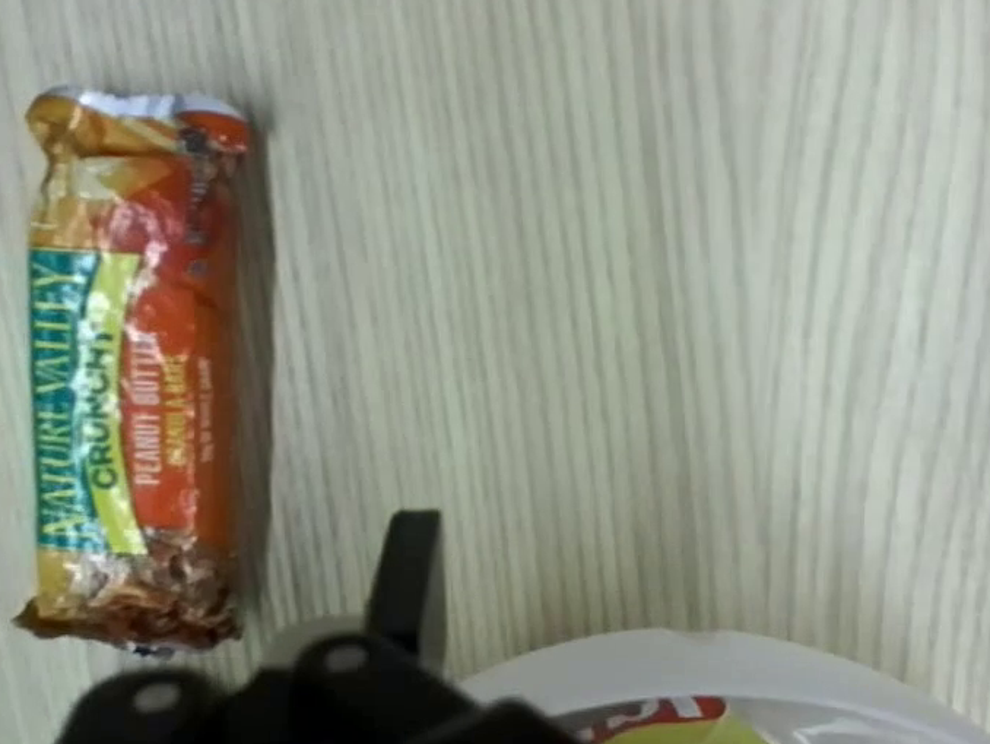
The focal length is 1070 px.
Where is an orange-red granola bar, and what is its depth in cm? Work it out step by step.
Position in the image: (135, 366)
Edges: (130, 648), (141, 95)
Size in pixels = √((141 − 130)² + (648 − 95)²) = 553 px
Actual size ≈ 12.1 cm
Depth = focal length × actual size / size in pixels = 1070 × 12.1 / 553 = 23.4 cm
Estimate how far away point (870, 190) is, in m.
0.243
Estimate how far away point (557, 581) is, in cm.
26.4
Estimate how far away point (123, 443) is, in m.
0.230
